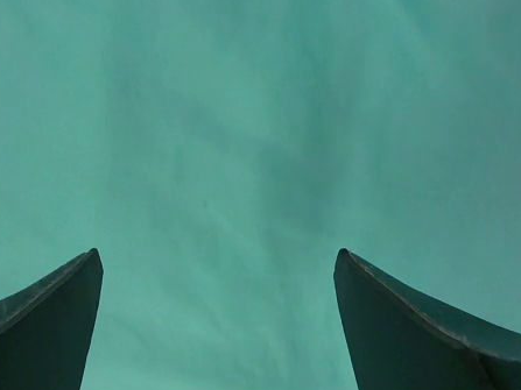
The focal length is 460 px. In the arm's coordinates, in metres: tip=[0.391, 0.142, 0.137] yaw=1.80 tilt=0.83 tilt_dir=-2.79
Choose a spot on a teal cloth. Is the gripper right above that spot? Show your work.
Teal cloth: pixel (218, 104)
Where the gripper would land: (246, 227)
Gap right in the picture ≈ -0.016 m
Gap up in the picture ≈ 0.073 m
Picture right, in the arm's axes = (cos(yaw), sin(yaw)) = (cos(1.80), sin(1.80)) = (-0.227, 0.974)
Picture up, in the arm's axes = (-sin(yaw), cos(yaw)) = (-0.974, -0.227)
Move = gap right · picture right + gap up · picture up = -0.016 · (-0.227, 0.974) + 0.073 · (-0.974, -0.227) = (-0.067, -0.032) m
Goal = tip + move = (0.391, 0.142) + (-0.067, -0.032) = (0.324, 0.110) m
Length of the move = √((-0.067)² + (-0.032)²) = 0.074 m
Lined up (within 0.02 m)? 0.074 ≥ 0.02, so no
